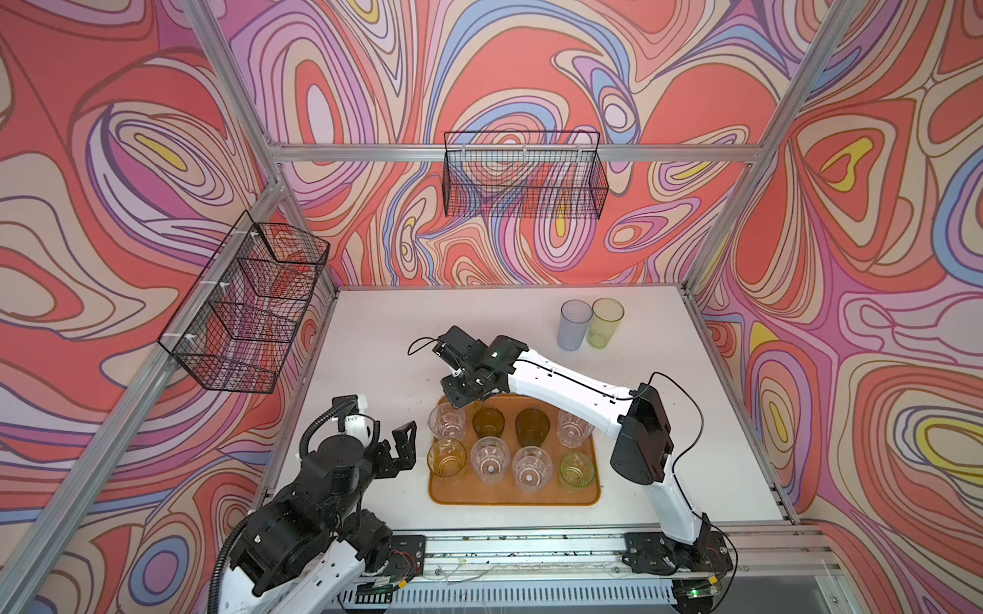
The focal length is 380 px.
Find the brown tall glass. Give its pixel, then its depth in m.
(532, 424), 0.856 m
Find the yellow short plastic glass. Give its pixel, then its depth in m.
(446, 457), 0.870 m
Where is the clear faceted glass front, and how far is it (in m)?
(490, 456), 0.870 m
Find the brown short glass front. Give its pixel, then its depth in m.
(487, 421), 0.858 m
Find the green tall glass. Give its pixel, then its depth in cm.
(607, 312), 98.3 cm
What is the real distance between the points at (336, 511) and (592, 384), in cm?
38.8
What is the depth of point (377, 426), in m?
0.555
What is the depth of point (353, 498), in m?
0.526
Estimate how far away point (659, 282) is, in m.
1.276
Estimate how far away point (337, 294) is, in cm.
123.4
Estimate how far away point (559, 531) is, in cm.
78.6
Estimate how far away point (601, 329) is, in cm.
100.4
